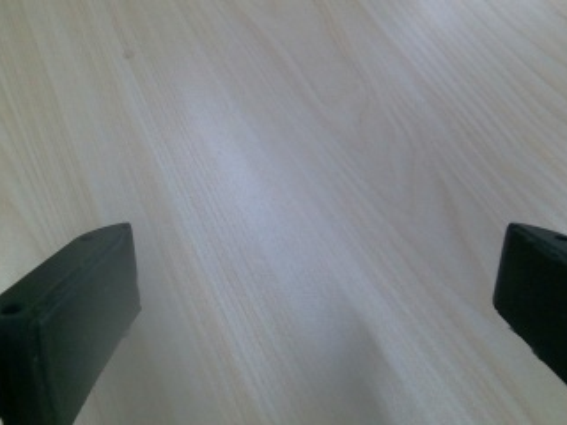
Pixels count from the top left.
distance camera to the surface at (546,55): 226 mm.
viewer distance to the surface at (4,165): 178 mm.
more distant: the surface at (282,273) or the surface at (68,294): The surface at (282,273).
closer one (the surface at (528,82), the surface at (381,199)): The surface at (381,199).
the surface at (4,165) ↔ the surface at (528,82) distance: 277 mm.
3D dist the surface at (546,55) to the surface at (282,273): 205 mm.
